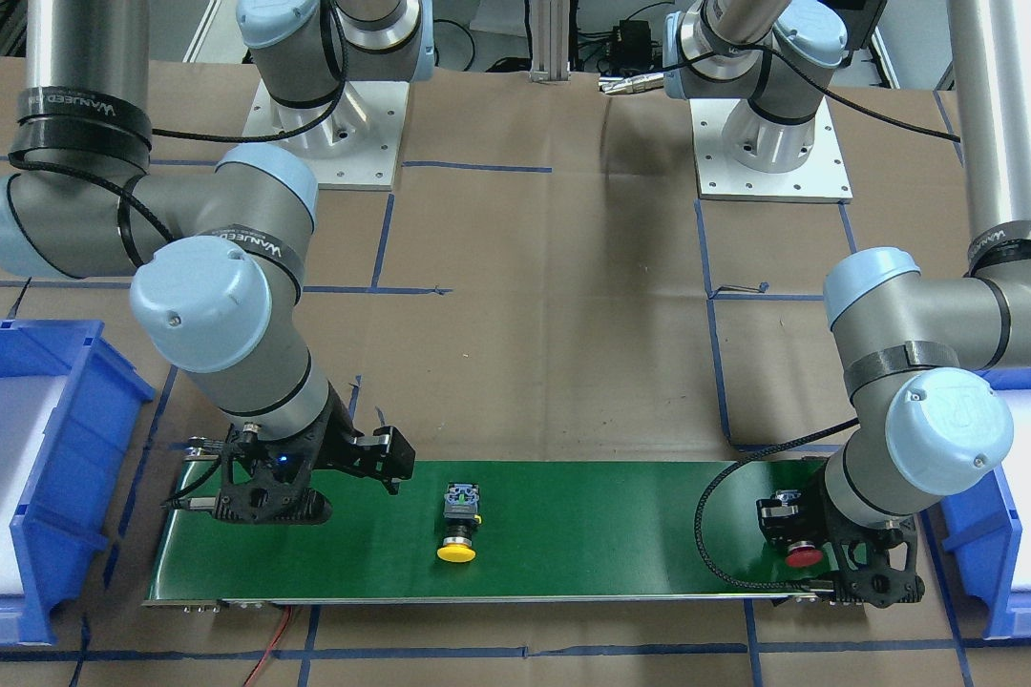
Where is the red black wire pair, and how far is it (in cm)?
(287, 612), 73.4 cm
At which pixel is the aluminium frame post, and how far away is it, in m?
(550, 20), 1.088 m
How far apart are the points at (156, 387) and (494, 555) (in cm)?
51.6
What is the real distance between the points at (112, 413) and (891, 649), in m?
0.951
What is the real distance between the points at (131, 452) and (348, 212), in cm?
44.3
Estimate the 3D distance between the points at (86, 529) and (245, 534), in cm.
19.5
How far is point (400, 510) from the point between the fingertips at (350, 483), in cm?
8.6
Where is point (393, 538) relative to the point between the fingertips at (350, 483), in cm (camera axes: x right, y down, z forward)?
2.9, 7.0, 4.9
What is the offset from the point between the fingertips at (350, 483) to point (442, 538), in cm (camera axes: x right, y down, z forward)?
8.2, 6.9, 4.6
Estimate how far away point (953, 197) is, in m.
1.100
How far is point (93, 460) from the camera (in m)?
0.765
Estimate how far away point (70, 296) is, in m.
0.933
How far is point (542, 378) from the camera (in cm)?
90.8
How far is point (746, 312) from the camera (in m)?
0.980
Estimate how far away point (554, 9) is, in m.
1.073
